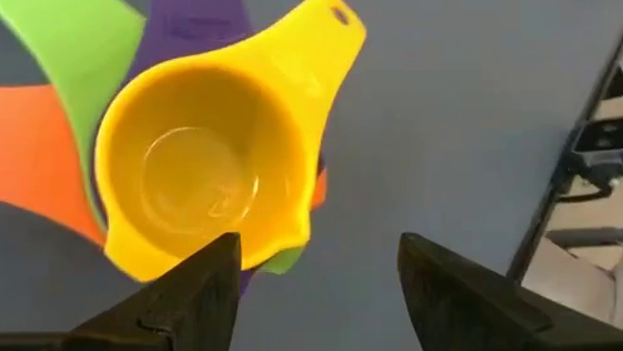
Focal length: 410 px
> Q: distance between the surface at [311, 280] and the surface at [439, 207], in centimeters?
10.7 centimeters
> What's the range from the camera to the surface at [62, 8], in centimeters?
12.4 centimeters
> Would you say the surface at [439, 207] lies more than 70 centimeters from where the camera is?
no
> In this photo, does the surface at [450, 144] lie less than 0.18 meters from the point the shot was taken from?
no
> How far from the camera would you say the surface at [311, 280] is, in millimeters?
221 millimeters
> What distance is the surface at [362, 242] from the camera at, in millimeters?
241 millimeters
